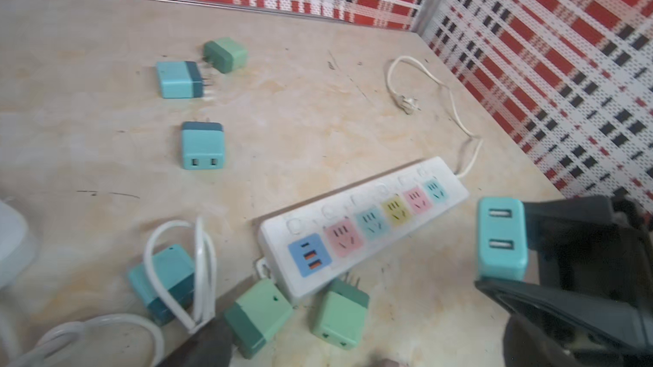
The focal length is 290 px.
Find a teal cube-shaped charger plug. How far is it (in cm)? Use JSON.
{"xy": [503, 233], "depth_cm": 16.6}
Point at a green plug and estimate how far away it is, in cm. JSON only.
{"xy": [339, 325], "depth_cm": 26.2}
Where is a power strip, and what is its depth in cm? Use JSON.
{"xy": [316, 240], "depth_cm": 29.6}
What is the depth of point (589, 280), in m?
0.191
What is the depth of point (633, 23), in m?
0.549
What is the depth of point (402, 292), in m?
0.336
